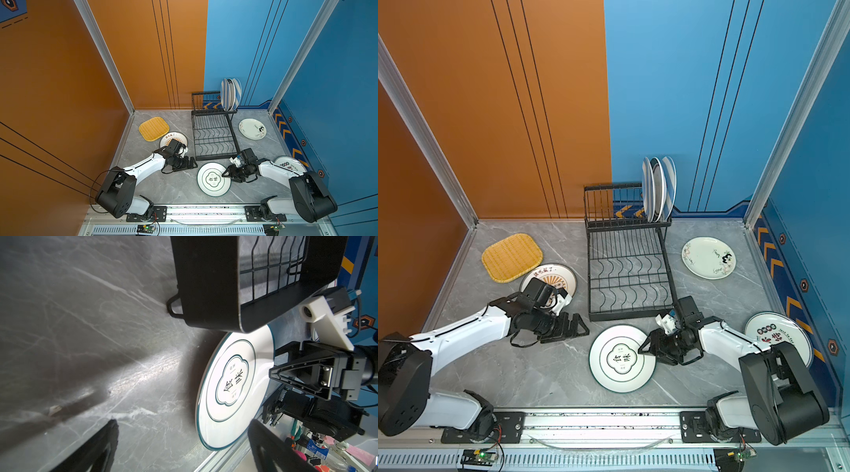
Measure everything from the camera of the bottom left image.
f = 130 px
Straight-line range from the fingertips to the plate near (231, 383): 14.3 centimeters.
